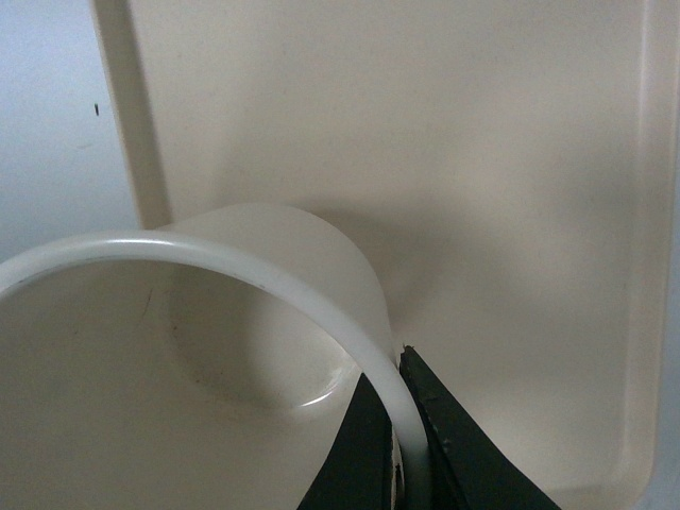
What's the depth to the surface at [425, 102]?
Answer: 17.2cm.
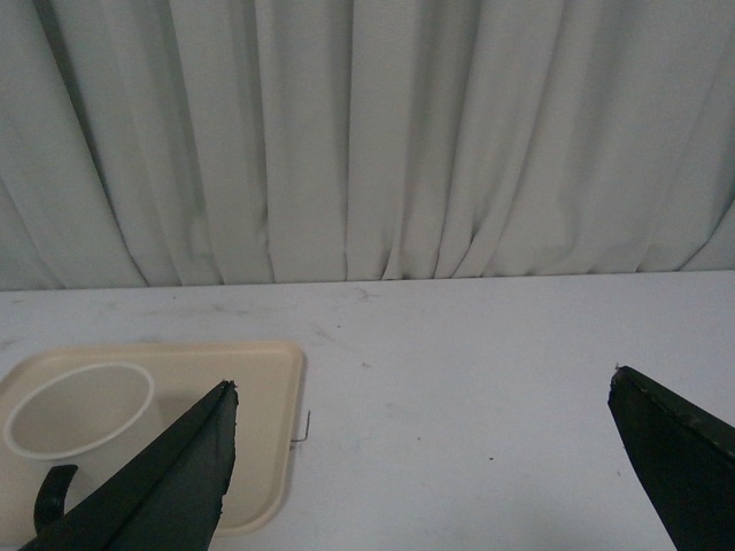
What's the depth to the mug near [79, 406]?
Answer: 36.6cm.
